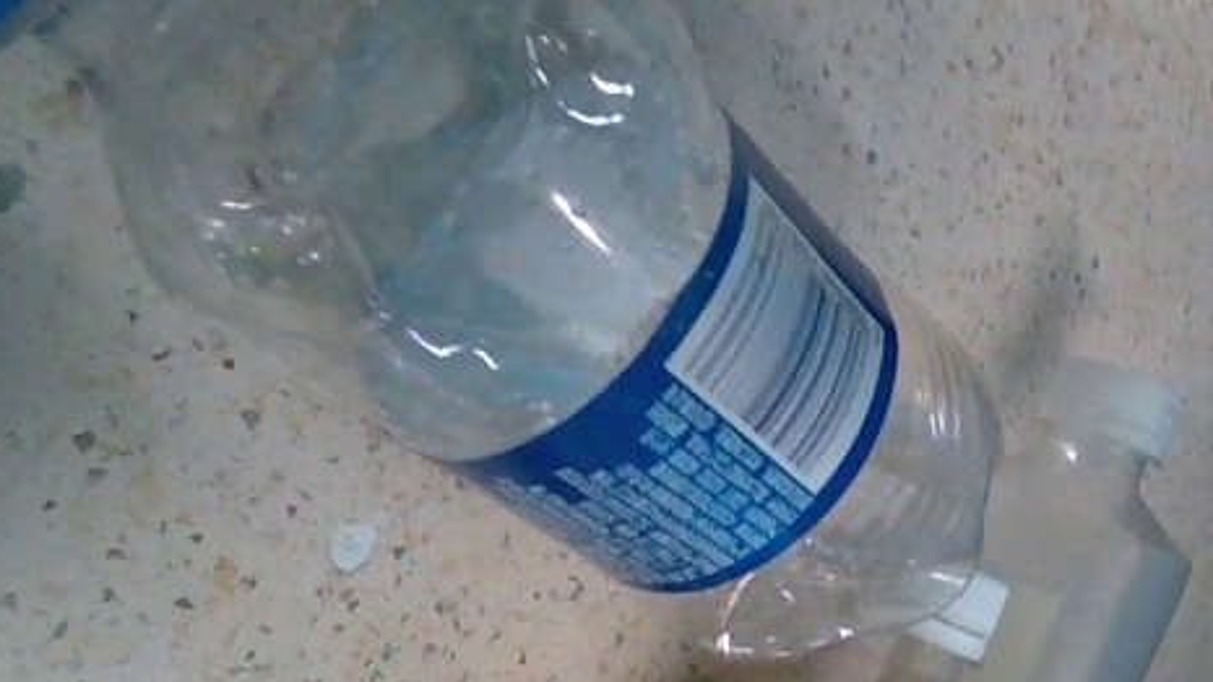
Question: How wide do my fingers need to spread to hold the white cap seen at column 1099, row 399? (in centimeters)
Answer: Something like 1.7 cm.

